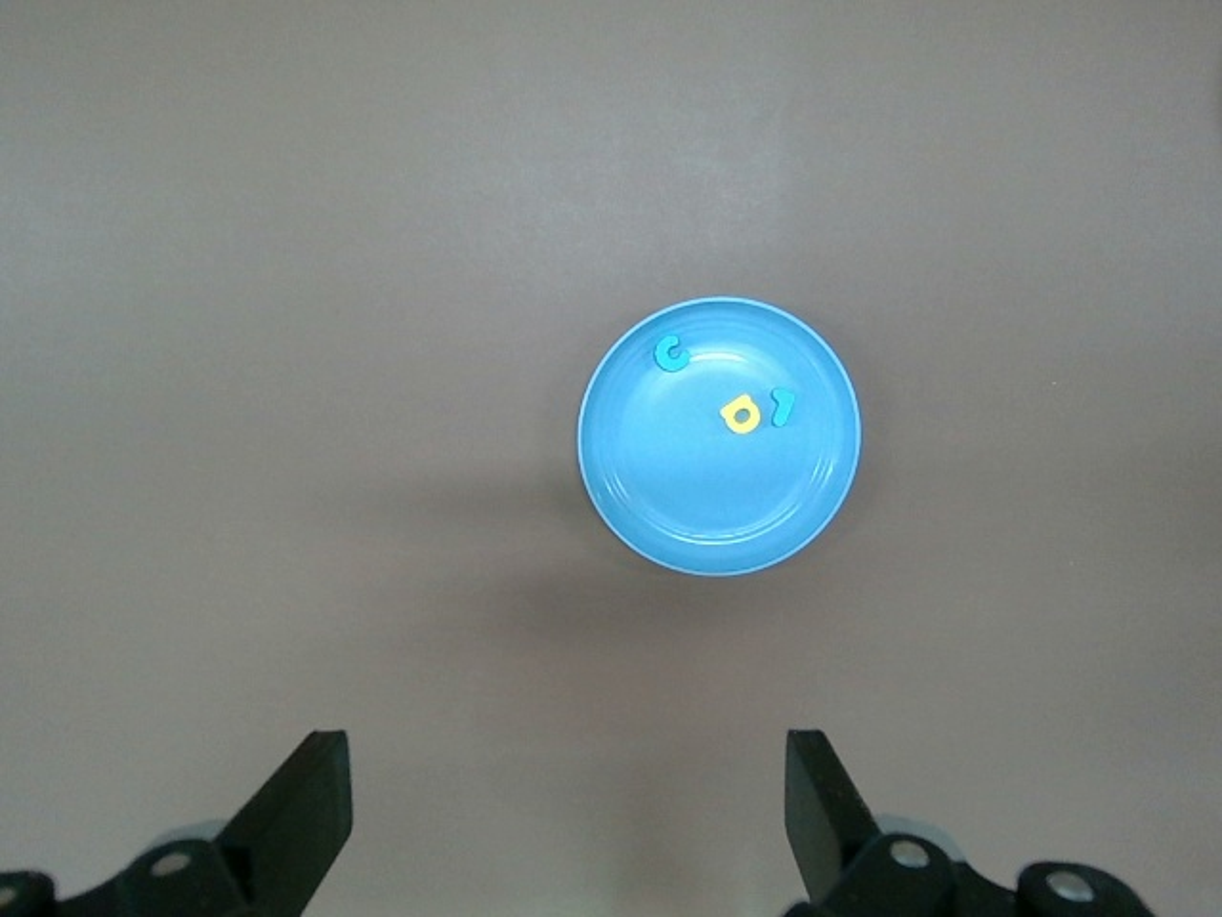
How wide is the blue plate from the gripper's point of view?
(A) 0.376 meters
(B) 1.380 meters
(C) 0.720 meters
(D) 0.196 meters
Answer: D
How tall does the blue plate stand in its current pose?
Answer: 0.020 meters
